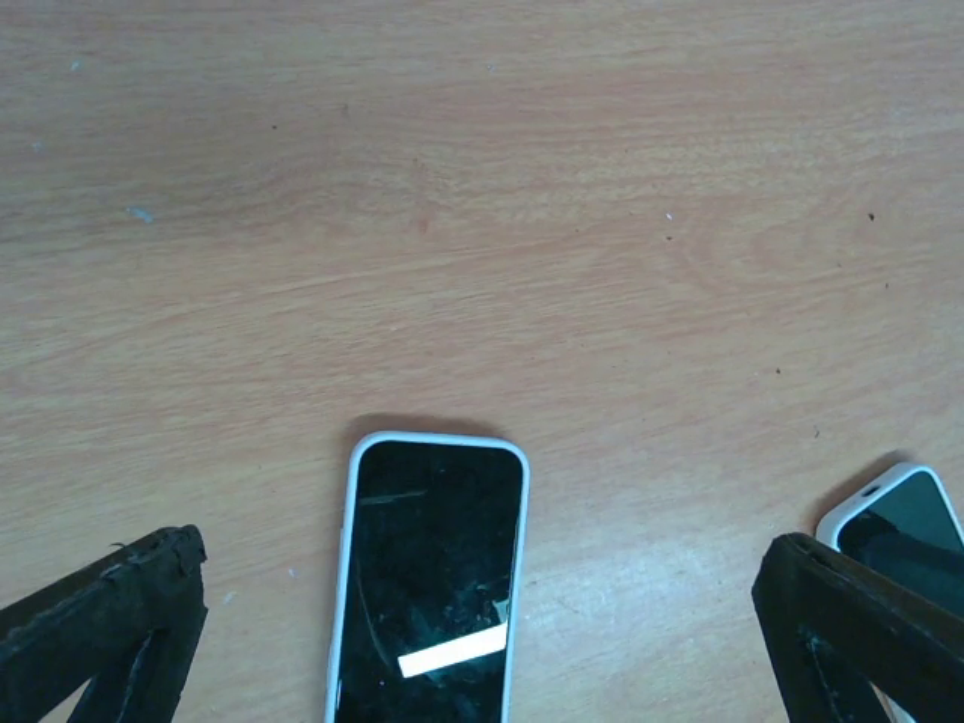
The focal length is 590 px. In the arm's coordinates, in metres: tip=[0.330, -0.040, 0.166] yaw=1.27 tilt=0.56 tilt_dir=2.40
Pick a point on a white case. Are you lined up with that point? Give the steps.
White case: pixel (416, 437)
Going straight down, the gripper lands at: (391, 457)
Error right in the picture: about 0.010 m
Error up in the picture: about 0.007 m
Picture right, in the arm's axes = (cos(yaw), sin(yaw)) = (cos(1.27), sin(1.27)) = (0.296, 0.955)
Picture up, in the arm's axes = (-sin(yaw), cos(yaw)) = (-0.955, 0.296)
Move = error right * picture right + error up * picture up = 0.010 * (0.296, 0.955) + 0.007 * (-0.955, 0.296) = (-0.004, 0.012) m
Target = tip + move = (0.330, -0.040) + (-0.004, 0.012) = (0.326, -0.028) m
Distance to move = sqrt((-0.004)^2 + 0.012^2) = 0.013 m
Lined up (within 0.02 m)? 0.013 < 0.02, so yes
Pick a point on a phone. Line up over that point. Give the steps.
Phone: pixel (433, 530)
Going straight down, the gripper lands at: (391, 457)
Error right in the picture: about 0.018 m
Error up in the picture: about -0.031 m
Picture right, in the arm's axes = (cos(yaw), sin(yaw)) = (cos(1.27), sin(1.27)) = (0.296, 0.955)
Picture up, in the arm's axes = (-sin(yaw), cos(yaw)) = (-0.955, 0.296)
Move = error right * picture right + error up * picture up = 0.018 * (0.296, 0.955) + (-0.031) * (-0.955, 0.296) = (0.035, 0.008) m
Target = tip + move = (0.330, -0.040) + (0.035, 0.008) = (0.365, -0.032) m
Distance to move = sqrt(0.035^2 + 0.008^2) = 0.036 m
Lined up already (within 0.02 m)? 0.036 >= 0.02, so no
